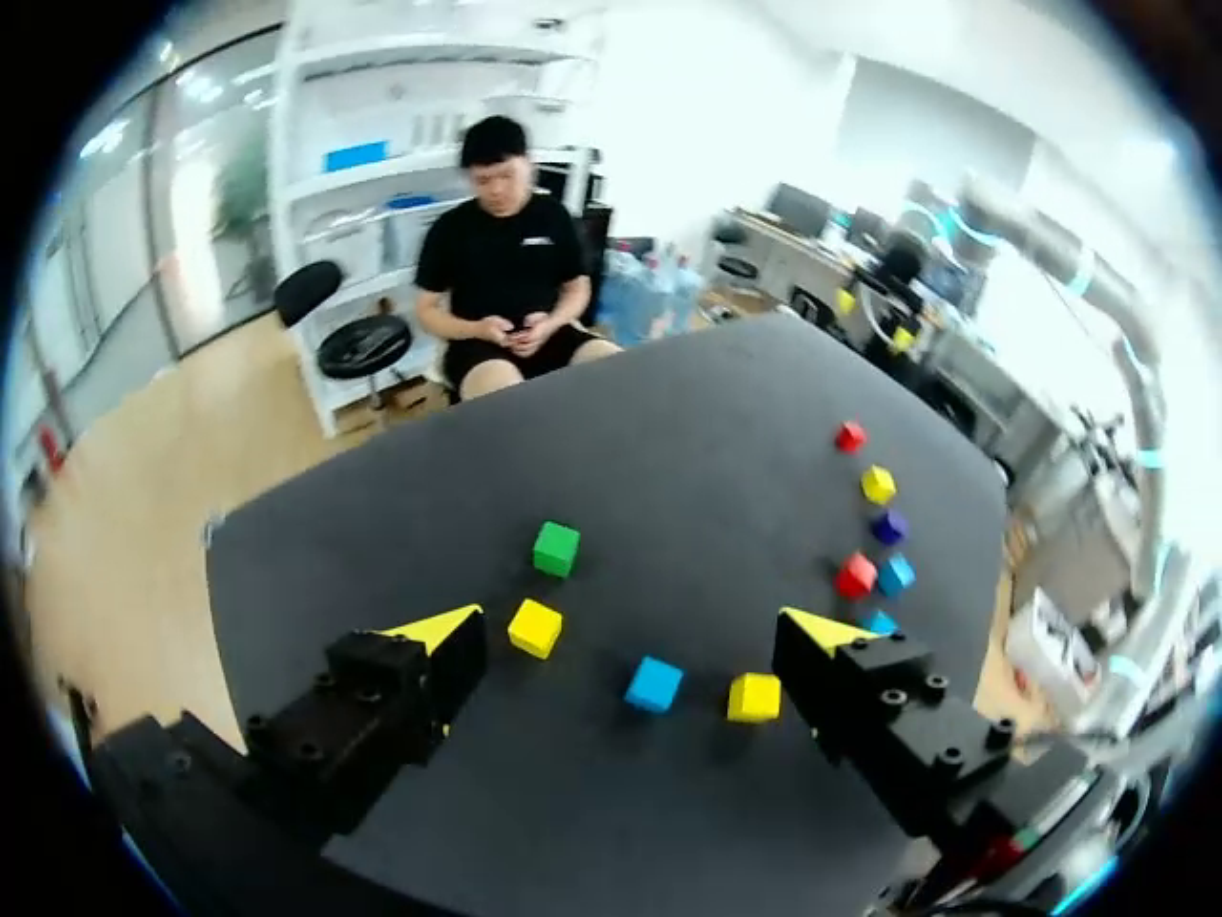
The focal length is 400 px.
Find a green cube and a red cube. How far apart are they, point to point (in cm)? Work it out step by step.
Green cube: at (558, 539), depth: about 31.9 cm
Red cube: at (854, 581), depth: about 34.2 cm
Offset across the image: about 28.5 cm
Depth offset = 34.2 - 31.9 = 2.3 cm
Total distance = sqrt(offset across the image^2 + depth offset^2) = sqrt(28.5^2 + 2.3^2) = 28.6 cm
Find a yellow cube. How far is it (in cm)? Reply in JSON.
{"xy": [537, 625], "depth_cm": 26.5}
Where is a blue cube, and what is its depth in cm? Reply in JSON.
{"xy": [655, 682], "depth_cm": 25.0}
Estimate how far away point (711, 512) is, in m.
0.406
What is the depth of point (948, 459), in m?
0.589
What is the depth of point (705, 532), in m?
0.388
